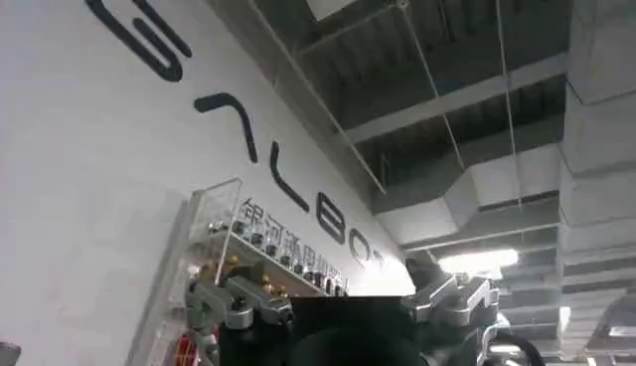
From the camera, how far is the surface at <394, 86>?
The surface at <394, 86> is at a depth of 7.3ft.
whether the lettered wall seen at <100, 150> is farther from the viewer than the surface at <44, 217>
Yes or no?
yes
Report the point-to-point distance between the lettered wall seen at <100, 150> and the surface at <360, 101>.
Going straight from the lettered wall seen at <100, 150> to the surface at <360, 101> covers 5.7ft.
